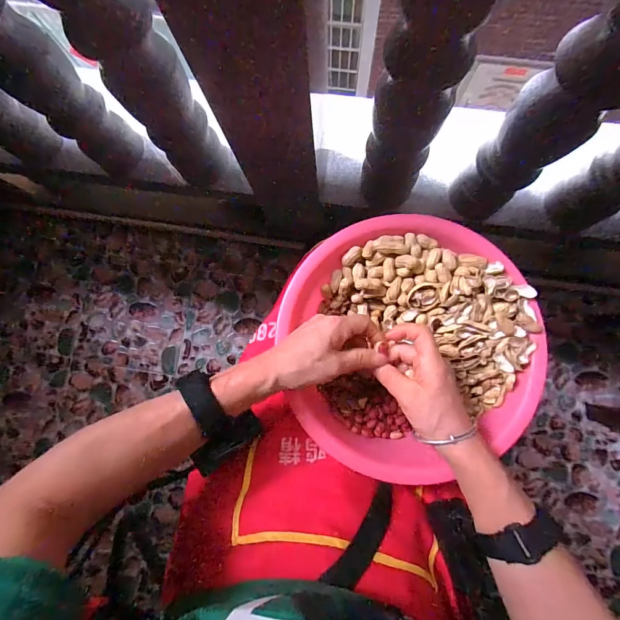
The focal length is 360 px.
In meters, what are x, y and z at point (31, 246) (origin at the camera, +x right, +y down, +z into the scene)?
(-0.787, -0.180, 1.002)

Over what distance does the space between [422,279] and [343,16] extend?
504 mm

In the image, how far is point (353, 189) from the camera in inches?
29.80

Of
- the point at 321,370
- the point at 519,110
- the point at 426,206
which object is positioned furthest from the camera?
the point at 426,206

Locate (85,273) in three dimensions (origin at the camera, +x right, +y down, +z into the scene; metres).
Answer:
(-0.645, -0.104, 1.019)

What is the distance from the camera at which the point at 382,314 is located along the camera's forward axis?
0.420 m

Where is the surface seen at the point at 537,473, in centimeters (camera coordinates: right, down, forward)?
(58.3, 41.8, 90.9)

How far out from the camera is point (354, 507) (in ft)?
1.058

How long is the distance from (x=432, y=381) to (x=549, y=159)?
433 mm

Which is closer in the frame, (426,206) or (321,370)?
(321,370)

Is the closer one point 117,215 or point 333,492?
point 333,492

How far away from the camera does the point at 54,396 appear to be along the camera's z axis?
98.0 centimetres

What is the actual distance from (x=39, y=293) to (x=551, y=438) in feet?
4.759

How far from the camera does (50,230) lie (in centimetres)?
101.1

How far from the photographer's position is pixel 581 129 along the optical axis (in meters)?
0.468

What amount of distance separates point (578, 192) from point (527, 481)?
28.03 inches

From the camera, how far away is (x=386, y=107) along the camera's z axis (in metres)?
0.691

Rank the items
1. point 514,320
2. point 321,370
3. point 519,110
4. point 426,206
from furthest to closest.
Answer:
1. point 426,206
2. point 519,110
3. point 514,320
4. point 321,370

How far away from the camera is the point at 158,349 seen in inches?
38.32

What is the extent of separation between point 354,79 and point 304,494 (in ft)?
2.382

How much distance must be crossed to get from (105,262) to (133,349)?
26.8 centimetres

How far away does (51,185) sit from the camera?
94.9 centimetres

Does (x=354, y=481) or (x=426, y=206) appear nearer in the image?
(x=354, y=481)
